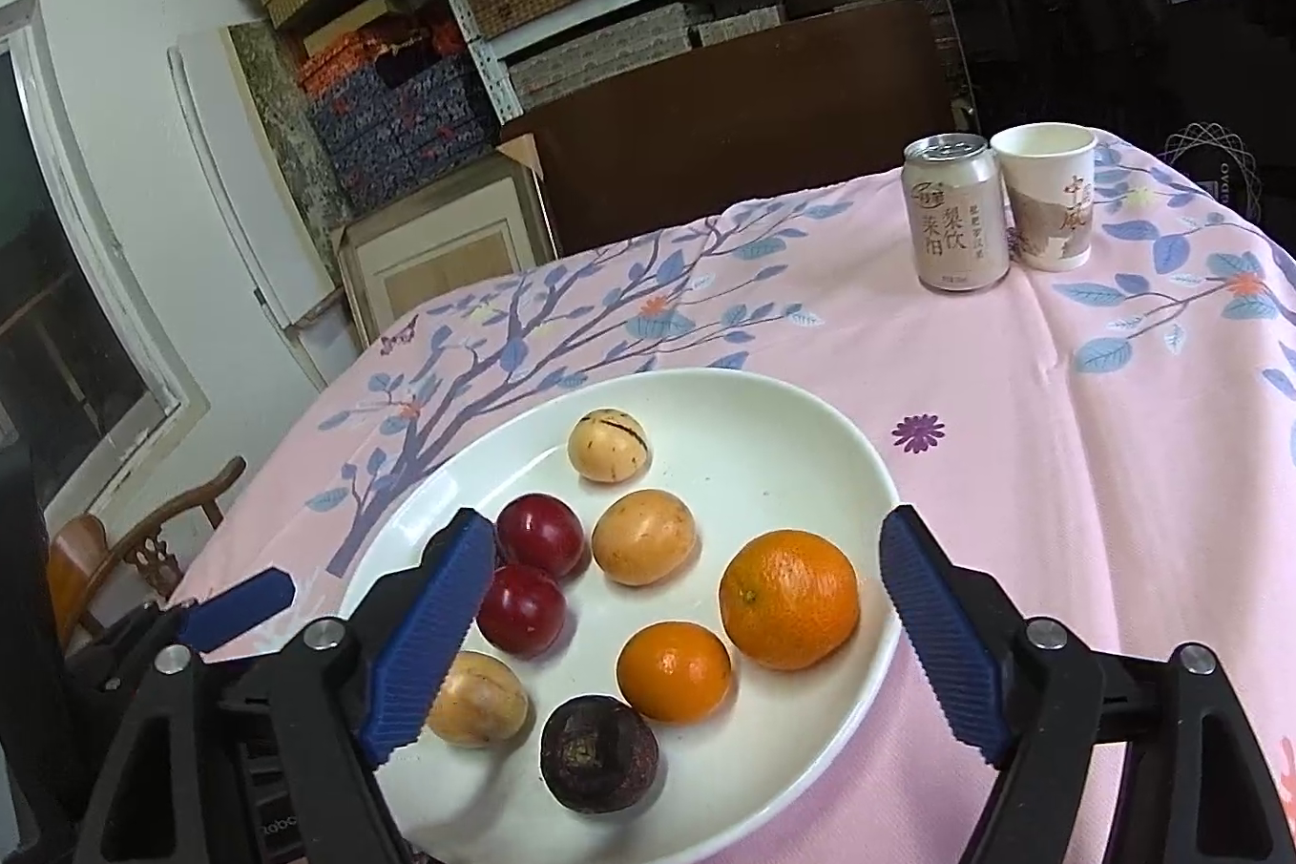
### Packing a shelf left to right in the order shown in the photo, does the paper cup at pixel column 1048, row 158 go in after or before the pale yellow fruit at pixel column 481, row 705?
after

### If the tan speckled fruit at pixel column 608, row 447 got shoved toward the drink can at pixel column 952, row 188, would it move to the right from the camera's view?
yes

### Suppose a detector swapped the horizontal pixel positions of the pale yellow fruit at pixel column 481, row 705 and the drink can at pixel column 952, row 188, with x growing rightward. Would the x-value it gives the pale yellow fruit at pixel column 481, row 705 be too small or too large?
too large

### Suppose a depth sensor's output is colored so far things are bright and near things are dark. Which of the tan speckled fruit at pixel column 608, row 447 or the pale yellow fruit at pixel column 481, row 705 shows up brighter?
the tan speckled fruit

